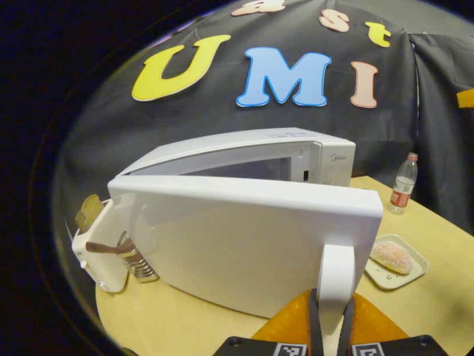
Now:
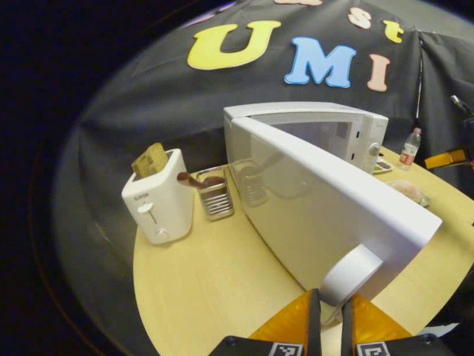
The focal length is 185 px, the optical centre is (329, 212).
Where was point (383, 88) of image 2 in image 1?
[372, 103]
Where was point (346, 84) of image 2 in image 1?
[321, 102]
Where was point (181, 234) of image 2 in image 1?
[117, 288]
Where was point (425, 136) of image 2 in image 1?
[426, 164]
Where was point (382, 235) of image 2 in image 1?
moved
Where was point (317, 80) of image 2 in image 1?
[281, 99]
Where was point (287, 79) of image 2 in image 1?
[240, 101]
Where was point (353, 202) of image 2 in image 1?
moved
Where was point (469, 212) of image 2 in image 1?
out of view
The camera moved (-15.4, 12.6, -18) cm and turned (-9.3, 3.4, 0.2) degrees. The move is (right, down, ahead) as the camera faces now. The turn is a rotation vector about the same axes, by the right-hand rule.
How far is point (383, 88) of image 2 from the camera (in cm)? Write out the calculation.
In image 1: (372, 103)
Lens distortion: too large to triangulate
Estimated depth ~ 81.7 cm
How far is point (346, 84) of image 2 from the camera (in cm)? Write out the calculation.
In image 1: (321, 102)
Lens distortion: too large to triangulate
Estimated depth ~ 71.1 cm
